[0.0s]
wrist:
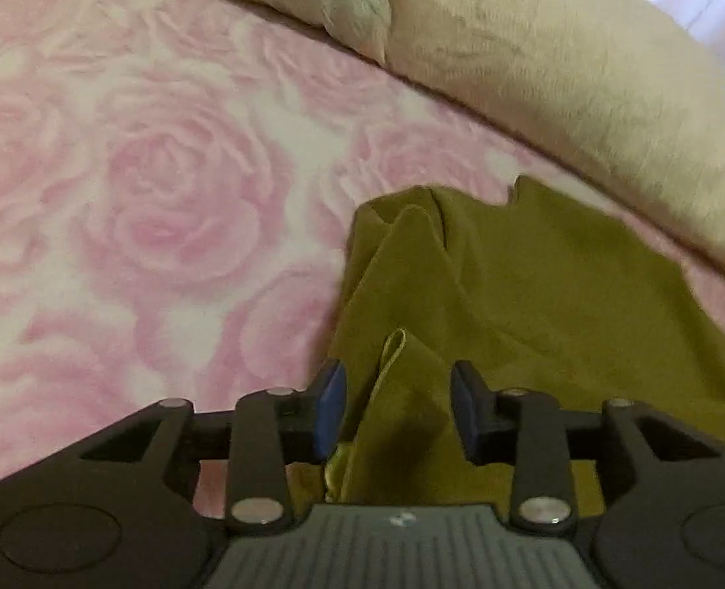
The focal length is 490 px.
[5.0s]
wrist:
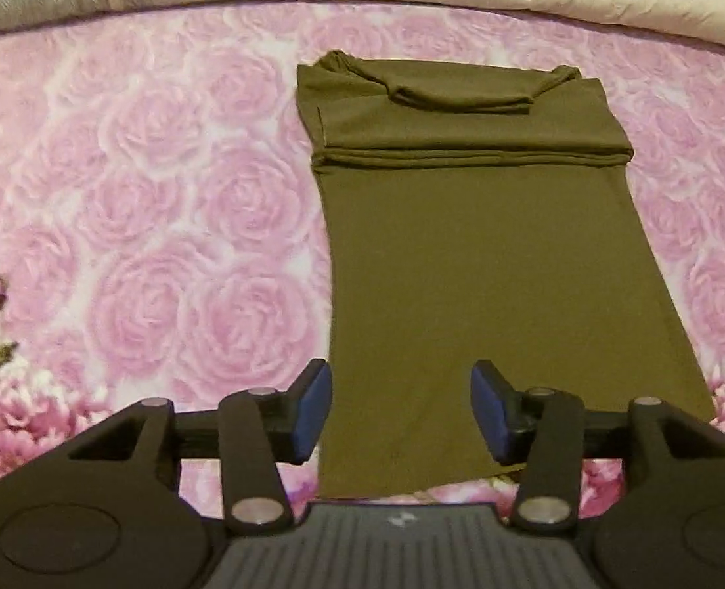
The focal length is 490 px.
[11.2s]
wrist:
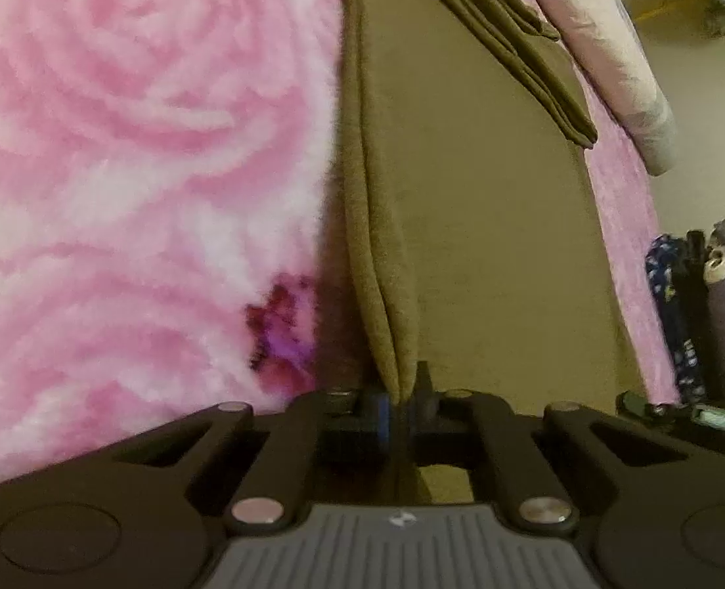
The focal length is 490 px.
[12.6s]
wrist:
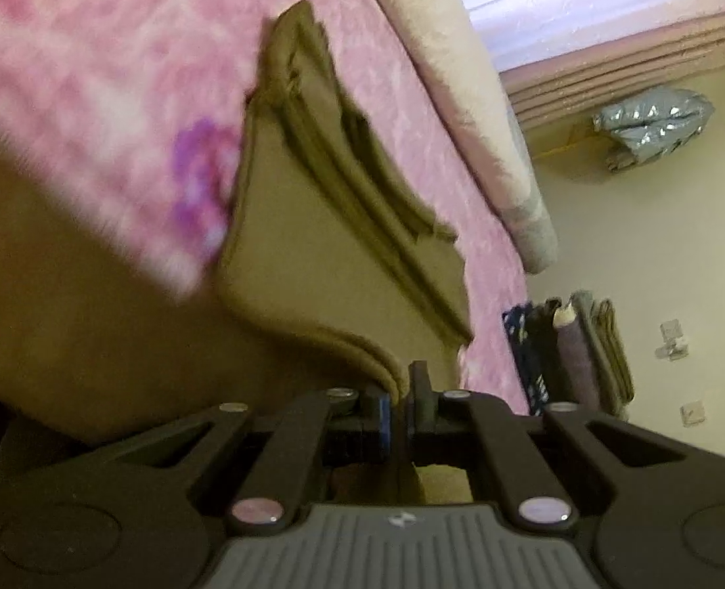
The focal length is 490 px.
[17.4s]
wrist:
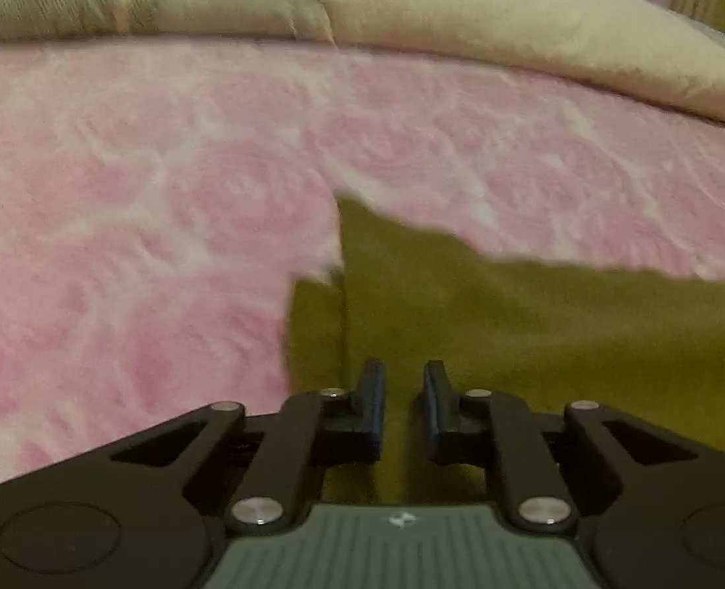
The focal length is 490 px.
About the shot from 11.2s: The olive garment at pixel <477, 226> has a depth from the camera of 234 mm.
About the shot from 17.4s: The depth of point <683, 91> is 566 mm.
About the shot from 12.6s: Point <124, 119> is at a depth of 211 mm.
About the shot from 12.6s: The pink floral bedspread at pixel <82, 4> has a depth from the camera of 188 mm.
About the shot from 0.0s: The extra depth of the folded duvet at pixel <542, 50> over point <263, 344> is 116 mm.
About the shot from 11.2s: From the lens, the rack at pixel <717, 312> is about 655 mm away.
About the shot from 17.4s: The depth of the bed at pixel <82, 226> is 248 mm.
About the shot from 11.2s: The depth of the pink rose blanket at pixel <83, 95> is 95 mm.
